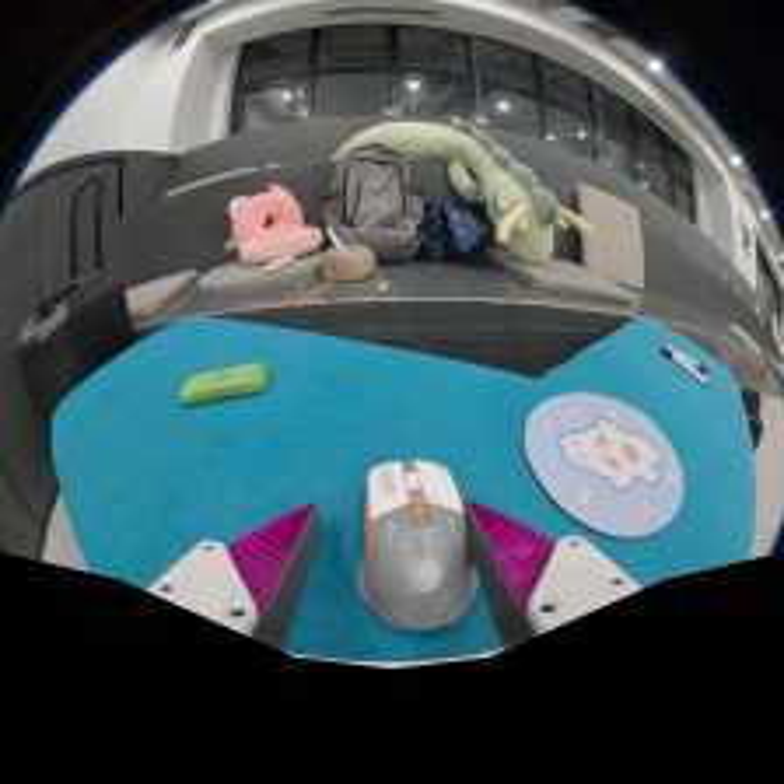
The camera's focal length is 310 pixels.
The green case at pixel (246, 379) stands 22 millimeters high.
